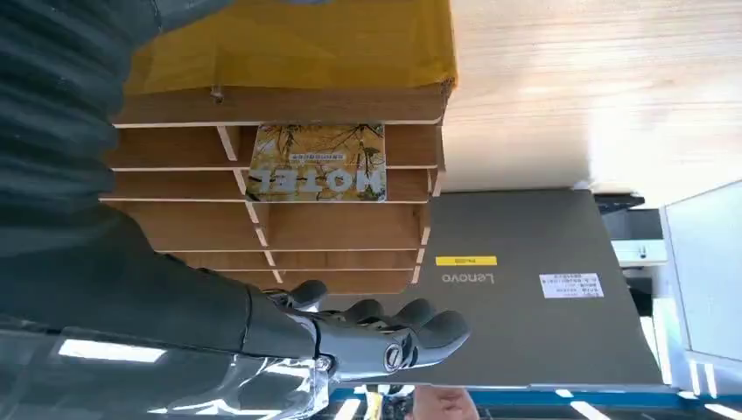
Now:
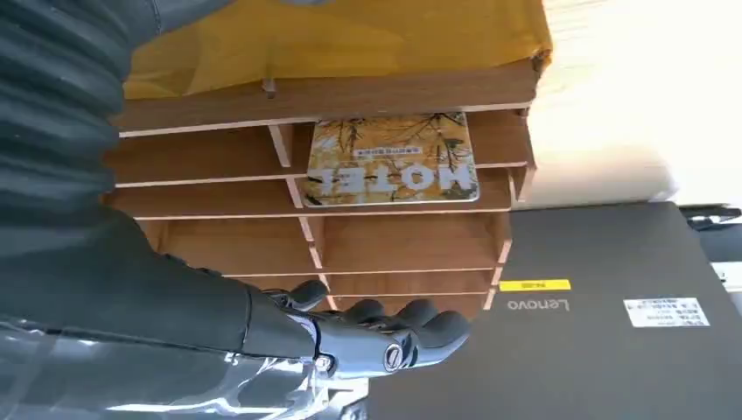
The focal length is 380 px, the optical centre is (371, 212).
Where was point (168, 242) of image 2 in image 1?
hidden
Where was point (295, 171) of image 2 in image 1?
[241, 164]
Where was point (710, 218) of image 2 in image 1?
[620, 205]
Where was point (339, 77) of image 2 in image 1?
[279, 88]
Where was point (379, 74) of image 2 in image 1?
[314, 88]
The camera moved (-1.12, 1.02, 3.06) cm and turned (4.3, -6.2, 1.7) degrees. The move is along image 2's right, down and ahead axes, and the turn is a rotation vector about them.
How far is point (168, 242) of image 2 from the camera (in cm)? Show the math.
Same point in image 1: hidden, so can't triangulate
Depth by eye ~ 23.5 cm
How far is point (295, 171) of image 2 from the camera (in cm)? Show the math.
Same point in image 1: (241, 164)
Lens distortion: small
Corrected for the turn = (241, 164) rotated by (-4.3, 6.2, -1.7) degrees = (285, 197)
Disparity in y = 197 - 171 = 26 px
Pixels from centre = 197 - 212 = -15 px
Depth = (focal length * move down - pixels from centre * move ahead) / disparity = (380 * 1.02 - (-15) * 3.06) / 26 = (387.6 - (-45.9)) / 26 = 433.5 / 26 = 16.7 cm
